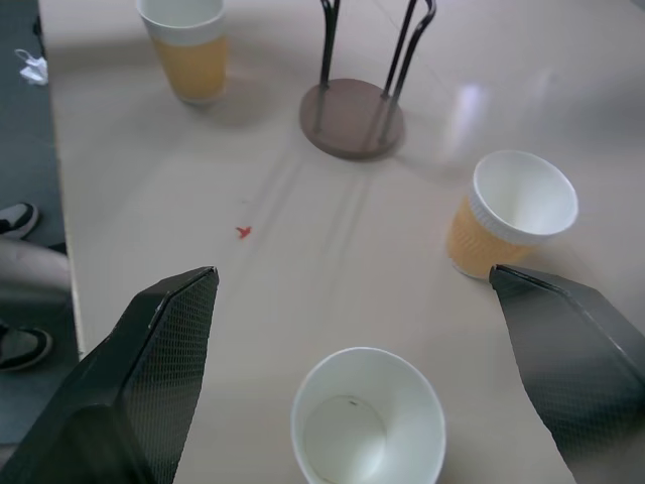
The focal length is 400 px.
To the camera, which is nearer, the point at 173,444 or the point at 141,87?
the point at 173,444

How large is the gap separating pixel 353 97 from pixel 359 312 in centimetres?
23.7

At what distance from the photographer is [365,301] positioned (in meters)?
0.306

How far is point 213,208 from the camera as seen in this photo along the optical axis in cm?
33.3

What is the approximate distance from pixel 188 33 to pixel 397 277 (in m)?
0.263

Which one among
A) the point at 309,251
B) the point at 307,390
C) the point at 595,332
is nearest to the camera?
the point at 595,332

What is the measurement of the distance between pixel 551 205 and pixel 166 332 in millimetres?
297

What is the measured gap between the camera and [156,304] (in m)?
0.074

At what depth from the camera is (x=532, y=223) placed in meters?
0.298

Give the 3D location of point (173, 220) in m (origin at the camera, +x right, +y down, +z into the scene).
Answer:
(-0.117, -0.017, 0.324)

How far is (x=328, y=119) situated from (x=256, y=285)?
191 mm

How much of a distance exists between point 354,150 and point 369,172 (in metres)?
0.026

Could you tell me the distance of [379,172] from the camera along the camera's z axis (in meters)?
0.373

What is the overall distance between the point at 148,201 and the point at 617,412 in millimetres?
334

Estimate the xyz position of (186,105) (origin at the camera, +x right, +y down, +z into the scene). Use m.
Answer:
(-0.129, -0.135, 0.393)

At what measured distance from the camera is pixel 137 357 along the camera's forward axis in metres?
0.063

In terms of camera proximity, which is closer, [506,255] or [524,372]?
[524,372]

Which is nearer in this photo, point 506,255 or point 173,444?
point 173,444

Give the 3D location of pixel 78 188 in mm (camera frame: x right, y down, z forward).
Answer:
(-202, -45, 332)

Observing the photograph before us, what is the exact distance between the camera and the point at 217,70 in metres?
0.370

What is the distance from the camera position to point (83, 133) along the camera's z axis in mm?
363

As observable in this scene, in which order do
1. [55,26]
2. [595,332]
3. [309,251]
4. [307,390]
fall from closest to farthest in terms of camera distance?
[595,332] < [307,390] < [309,251] < [55,26]

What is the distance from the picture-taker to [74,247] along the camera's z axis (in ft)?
0.997
